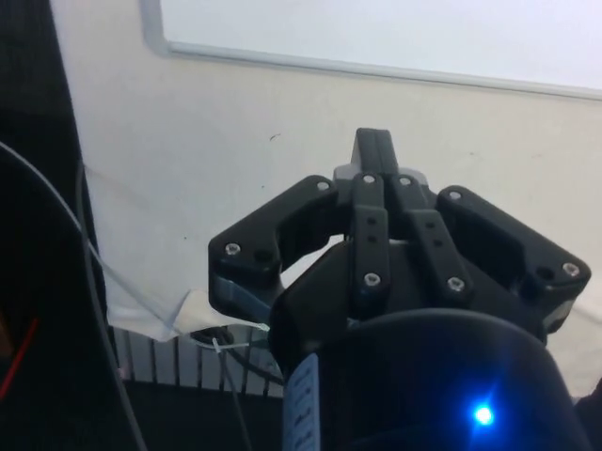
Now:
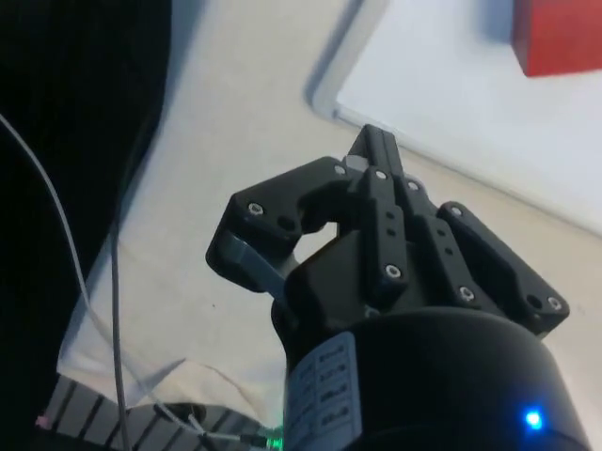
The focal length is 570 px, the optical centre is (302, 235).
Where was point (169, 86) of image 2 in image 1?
[61, 70]
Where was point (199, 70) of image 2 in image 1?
[69, 51]
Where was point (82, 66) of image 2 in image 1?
hidden
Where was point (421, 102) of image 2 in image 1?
[225, 17]
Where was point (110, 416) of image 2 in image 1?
[166, 357]
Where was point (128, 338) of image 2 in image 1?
[140, 283]
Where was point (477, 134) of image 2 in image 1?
[281, 28]
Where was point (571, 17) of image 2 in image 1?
out of view
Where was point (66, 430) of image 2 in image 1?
[141, 377]
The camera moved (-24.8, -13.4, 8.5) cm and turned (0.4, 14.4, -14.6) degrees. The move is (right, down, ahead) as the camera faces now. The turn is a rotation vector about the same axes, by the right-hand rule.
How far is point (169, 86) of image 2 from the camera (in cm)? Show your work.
Same point in image 1: (61, 70)
Lens distortion: small
Without the rotation = (61, 70) rotated by (-0.4, -14.4, 14.6) degrees = (-69, -32)
Disparity in x = -69 - 169 = -238 px
Pixels from centre = -69 - 302 = -371 px
Depth = (focal length * move right - pixels from centre * move ahead) / disparity = (570 * (-24.8) - (-371) * 8.5) / (-238) = (-14136 - (-3153.5)) / (-238) = -10982.5 / (-238) = 46.1 cm
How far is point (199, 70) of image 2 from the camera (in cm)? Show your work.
Same point in image 1: (69, 51)
Lens distortion: small
Without the rotation = (69, 51) rotated by (-0.4, -14.4, 14.6) degrees = (-54, -49)
Disparity in x = -54 - 199 = -253 px
Pixels from centre = -54 - 302 = -356 px
Depth = (focal length * move right - pixels from centre * move ahead) / disparity = (570 * (-24.8) - (-356) * 8.5) / (-253) = (-14136 - (-3026)) / (-253) = -11110 / (-253) = 43.9 cm
